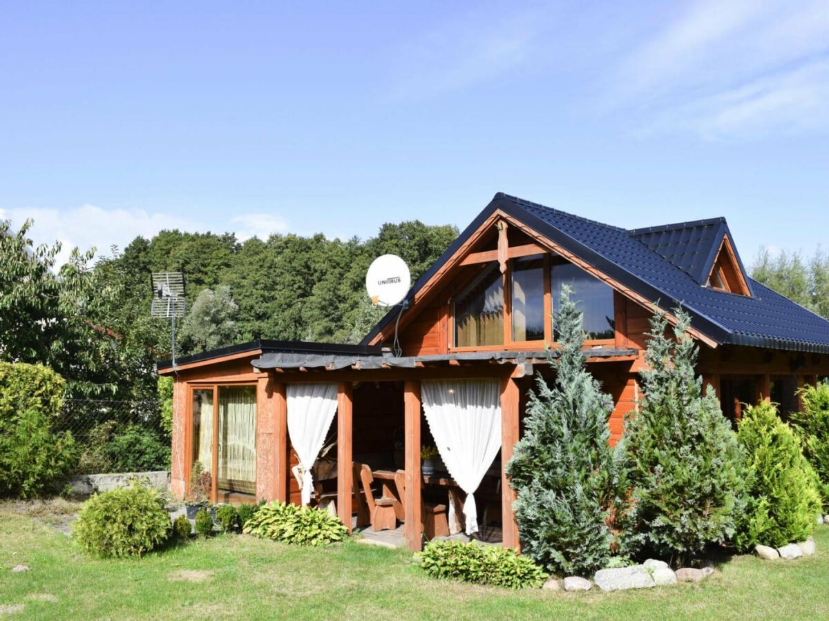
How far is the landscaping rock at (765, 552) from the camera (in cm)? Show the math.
Edges: (754, 550), (779, 555)
Real span ≈ 31.1 cm
Span in the image = √((779 - 754)² + (555 - 550)²) = 25 px
Focal length ≈ 690 px
Depth = focal length · real span / span in the image = 690 · 31.1 / 25 = 858.4 cm
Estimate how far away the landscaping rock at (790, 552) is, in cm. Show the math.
Edges: (778, 551), (802, 551)
Real span ≈ 29.6 cm
Span in the image = 802 - 778 = 24 px
Depth = focal length · real span / span in the image = 690 · 29.6 / 24 = 851.0 cm
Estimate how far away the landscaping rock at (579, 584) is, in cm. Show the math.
Edges: (562, 583), (593, 583)
Real span ≈ 31.8 cm
Span in the image = 593 - 562 = 31 px
Depth = focal length · real span / span in the image = 690 · 31.8 / 31 = 707.8 cm
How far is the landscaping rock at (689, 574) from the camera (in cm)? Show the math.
Edges: (675, 575), (706, 575)
Real span ≈ 33.2 cm
Span in the image = 706 - 675 = 31 px
Depth = focal length · real span / span in the image = 690 · 33.2 / 31 = 739.0 cm
